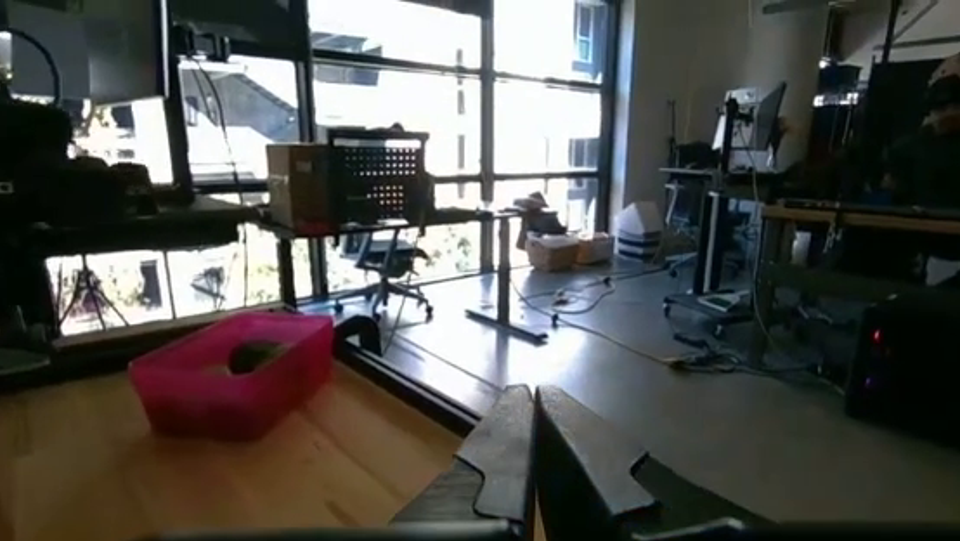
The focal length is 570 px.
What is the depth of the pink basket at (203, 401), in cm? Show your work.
Actual size ~ 18.8 cm
Edges: (150, 419), (332, 338)
Apparent size = sqrt((332 - 150)**2 + (419 - 338)**2) = 199 px
Depth = focal length * actual size / apparent size = 570 * 18.8 / 199 = 53.8 cm
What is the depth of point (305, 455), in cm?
48.0
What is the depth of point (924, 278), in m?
2.69
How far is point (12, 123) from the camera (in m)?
0.50
